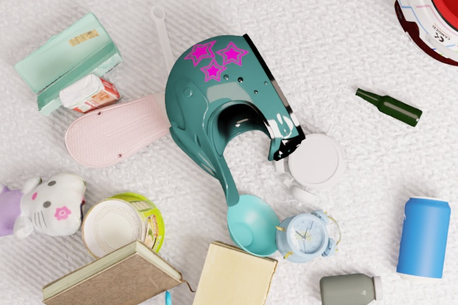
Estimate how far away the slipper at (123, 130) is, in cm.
116.3
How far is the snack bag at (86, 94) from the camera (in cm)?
113.9
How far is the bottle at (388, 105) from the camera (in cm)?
111.7
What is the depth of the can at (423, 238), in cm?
109.0
